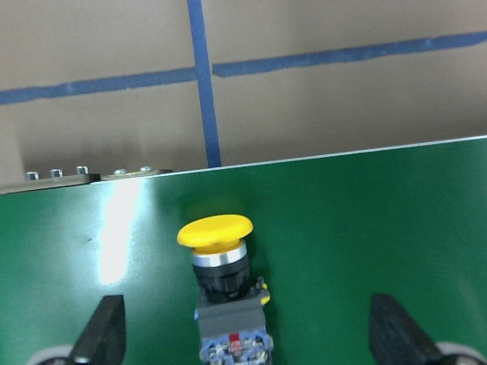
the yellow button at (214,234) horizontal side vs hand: left
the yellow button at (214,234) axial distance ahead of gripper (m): 0.053
